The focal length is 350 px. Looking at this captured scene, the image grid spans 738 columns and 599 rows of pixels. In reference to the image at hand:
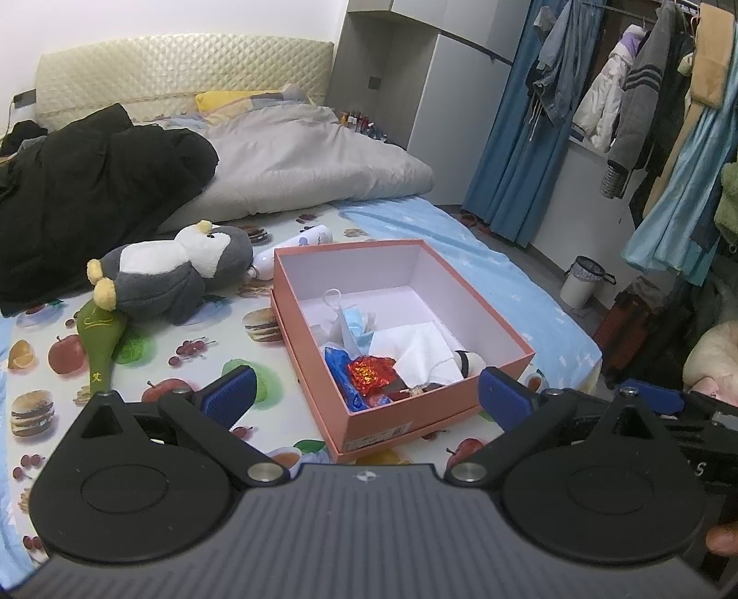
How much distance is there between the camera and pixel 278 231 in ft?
2.753

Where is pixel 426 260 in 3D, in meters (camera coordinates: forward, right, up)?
(0.687, 0.117, 0.059)

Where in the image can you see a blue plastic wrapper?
(342,373)

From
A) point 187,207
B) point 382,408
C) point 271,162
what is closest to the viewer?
point 382,408

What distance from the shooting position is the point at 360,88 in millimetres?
2039

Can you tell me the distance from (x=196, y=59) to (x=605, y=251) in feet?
9.045

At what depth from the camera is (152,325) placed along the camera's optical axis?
0.516m

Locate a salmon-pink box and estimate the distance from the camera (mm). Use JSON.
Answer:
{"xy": [415, 410], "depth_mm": 388}

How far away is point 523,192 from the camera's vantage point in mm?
2202

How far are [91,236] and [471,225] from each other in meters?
2.439

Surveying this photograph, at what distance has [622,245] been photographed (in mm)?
1778

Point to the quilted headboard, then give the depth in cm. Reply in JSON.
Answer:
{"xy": [185, 74], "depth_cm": 142.8}

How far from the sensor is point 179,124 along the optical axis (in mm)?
1196

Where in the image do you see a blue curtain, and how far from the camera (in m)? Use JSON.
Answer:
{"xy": [508, 138], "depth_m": 2.194}

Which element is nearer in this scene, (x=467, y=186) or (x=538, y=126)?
(x=538, y=126)

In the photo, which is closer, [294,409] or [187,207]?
[294,409]

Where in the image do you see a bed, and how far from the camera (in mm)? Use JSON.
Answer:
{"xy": [485, 258], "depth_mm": 937}

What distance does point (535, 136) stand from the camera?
6.378ft

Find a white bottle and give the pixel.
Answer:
(266, 263)

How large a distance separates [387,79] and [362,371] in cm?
216.9

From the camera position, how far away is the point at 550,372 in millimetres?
623

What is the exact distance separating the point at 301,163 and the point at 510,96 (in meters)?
1.874

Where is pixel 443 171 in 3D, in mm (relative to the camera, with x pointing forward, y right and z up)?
(2318, 535, 840)
